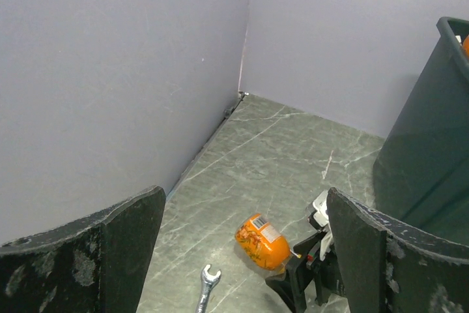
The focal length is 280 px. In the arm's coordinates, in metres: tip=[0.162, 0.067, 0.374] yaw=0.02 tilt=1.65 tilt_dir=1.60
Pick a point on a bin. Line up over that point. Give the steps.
Bin: pixel (453, 169)
Going straight down, the gripper lands: below the picture
Offset right in the picture ≈ 0.275 m
Offset up in the picture ≈ 0.148 m
Picture right, in the arm's axes = (cos(yaw), sin(yaw)) = (cos(0.02), sin(0.02)) = (1.000, 0.020)
Picture up, in the arm's axes = (-sin(yaw), cos(yaw)) = (-0.020, 1.000)
Move = offset right · picture right + offset up · picture up = 0.275 · (1.000, 0.020) + 0.148 · (-0.020, 1.000) = (0.272, 0.153) m
New position = tip + move = (0.162, 0.067) + (0.272, 0.153) = (0.434, 0.220) m
Distance to move = √(0.272² + 0.153²) = 0.312 m
Lined up before the move (within 0.02 m)? 0.312 ≥ 0.02, so no
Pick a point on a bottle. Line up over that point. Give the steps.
Bottle: pixel (264, 244)
Going straight down, the gripper lands: below the picture
Offset right in the picture ≈ 0.061 m
Offset up in the picture ≈ 0.127 m
Picture right, in the arm's axes = (cos(yaw), sin(yaw)) = (cos(0.02), sin(0.02)) = (1.000, 0.020)
Picture up, in the arm's axes = (-sin(yaw), cos(yaw)) = (-0.020, 1.000)
Move = offset right · picture right + offset up · picture up = 0.061 · (1.000, 0.020) + 0.127 · (-0.020, 1.000) = (0.058, 0.128) m
New position = tip + move = (0.162, 0.067) + (0.058, 0.128) = (0.220, 0.195) m
Distance to move = √(0.058² + 0.128²) = 0.141 m
Lined up before the move (within 0.02 m)? 0.141 ≥ 0.02, so no
